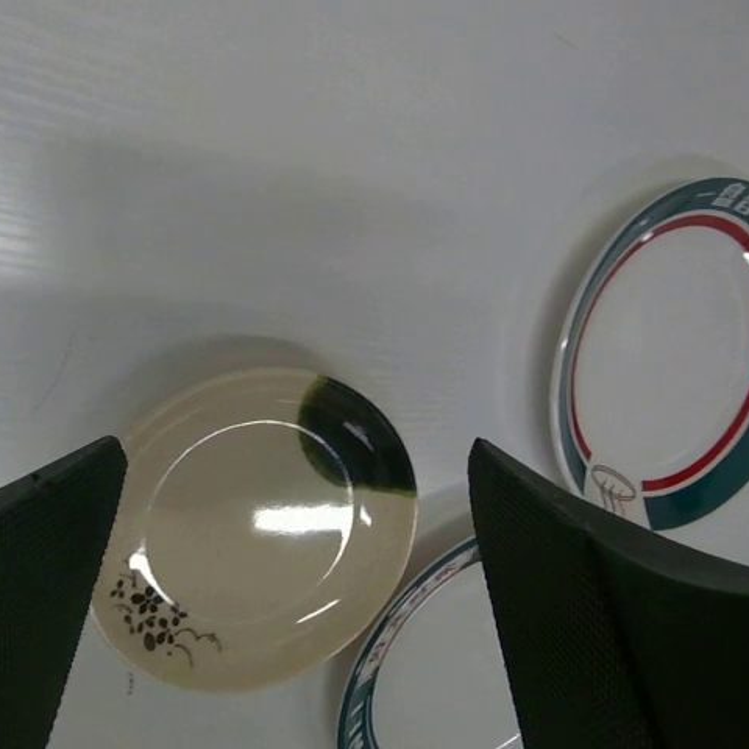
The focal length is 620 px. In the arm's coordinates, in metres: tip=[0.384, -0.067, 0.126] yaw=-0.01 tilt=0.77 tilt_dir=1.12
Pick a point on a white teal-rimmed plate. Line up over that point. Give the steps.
White teal-rimmed plate: at (429, 678)
Spot straight below the gripper: (199, 369)
Gap right in the picture ~ 0.121 m
Gap up in the picture ~ -0.179 m
Picture right, in the arm's axes = (cos(yaw), sin(yaw)) = (cos(-0.01), sin(-0.01)) = (1.000, -0.010)
Picture up, in the arm's axes = (-sin(yaw), cos(yaw)) = (0.010, 1.000)
Move = gap right * picture right + gap up * picture up = 0.121 * (1.000, -0.010) + (-0.179) * (0.010, 1.000) = (0.119, -0.180) m
Target = tip + move = (0.384, -0.067) + (0.119, -0.180) = (0.503, -0.247) m
Length of the move = sqrt(0.119**2 + (-0.180)**2) = 0.216 m
Lined up already (within 0.02 m)? 0.216 >= 0.02, so no
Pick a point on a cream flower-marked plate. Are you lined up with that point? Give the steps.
Cream flower-marked plate: at (262, 534)
Spot straight below the gripper: (199, 369)
Gap right in the picture ~ 0.026 m
Gap up in the picture ~ -0.077 m
Picture right, in the arm's axes = (cos(yaw), sin(yaw)) = (cos(-0.01), sin(-0.01)) = (1.000, -0.010)
Picture up, in the arm's axes = (-sin(yaw), cos(yaw)) = (0.010, 1.000)
Move = gap right * picture right + gap up * picture up = 0.026 * (1.000, -0.010) + (-0.077) * (0.010, 1.000) = (0.025, -0.077) m
Target = tip + move = (0.384, -0.067) + (0.025, -0.077) = (0.409, -0.144) m
Length of the move = sqrt(0.025**2 + (-0.077)**2) = 0.081 m
Lined up (within 0.02 m)? 0.081 >= 0.02, so no
